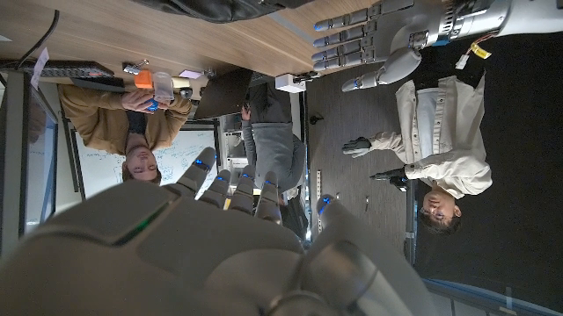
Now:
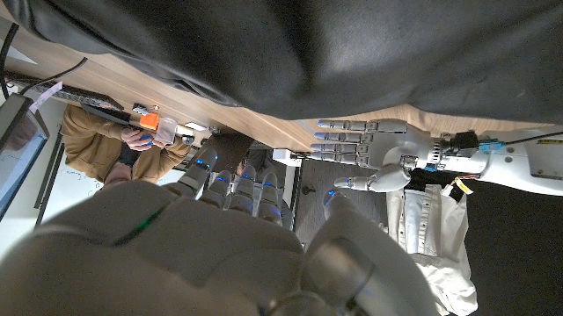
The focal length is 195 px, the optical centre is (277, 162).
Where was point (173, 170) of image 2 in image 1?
[181, 131]
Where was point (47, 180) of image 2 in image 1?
[74, 166]
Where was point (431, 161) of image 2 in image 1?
[443, 30]
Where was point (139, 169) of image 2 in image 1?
[152, 136]
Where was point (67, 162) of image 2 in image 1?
[86, 144]
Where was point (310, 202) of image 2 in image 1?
[319, 131]
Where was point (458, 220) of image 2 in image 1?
[475, 108]
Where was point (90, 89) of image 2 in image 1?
[73, 57]
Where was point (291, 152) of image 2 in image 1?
[293, 76]
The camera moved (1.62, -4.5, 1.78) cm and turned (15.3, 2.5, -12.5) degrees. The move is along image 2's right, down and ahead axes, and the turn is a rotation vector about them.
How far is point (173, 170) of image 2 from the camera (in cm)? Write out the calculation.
Match in image 1: (181, 131)
Lens distortion: small
Corrected for the turn = (181, 131) rotated by (-15.3, -2.5, 12.5) degrees = (176, 162)
Parallax in y = 162 - 170 = -8 px, too small to triangulate
Depth ≈ 187.5 cm
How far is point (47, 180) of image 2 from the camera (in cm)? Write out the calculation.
Match in image 1: (74, 166)
Lens distortion: small
Corrected for the turn = (74, 166) rotated by (-15.3, -2.5, 12.5) degrees = (52, 172)
Parallax in y = 172 - 180 = -8 px, too small to triangulate
Depth ≈ 129.2 cm
